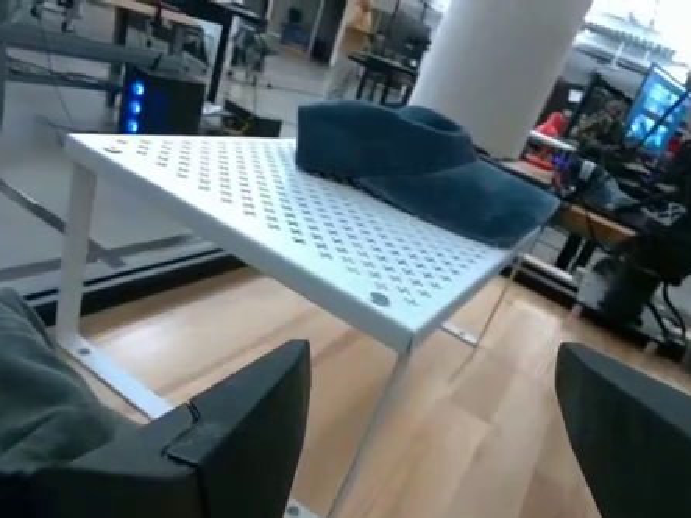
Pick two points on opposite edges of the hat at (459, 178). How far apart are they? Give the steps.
Real span ≈ 20.4 cm
Edges: (300, 111), (549, 216)
Span in the image = √((549 − 300)² + (216 − 111)²) = 270 px
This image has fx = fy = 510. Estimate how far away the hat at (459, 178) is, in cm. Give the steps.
Distance from the camera = focal length × real span ÷ span in the image = 510 × 20.4 ÷ 270 = 38.5 cm
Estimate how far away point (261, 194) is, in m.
0.297
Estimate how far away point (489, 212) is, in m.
0.371
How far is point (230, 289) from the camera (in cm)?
47.5
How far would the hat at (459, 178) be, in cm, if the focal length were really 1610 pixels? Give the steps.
Distance from the camera = focal length × real span ÷ span in the image = 1610 × 20.4 ÷ 270 = 121.6 cm
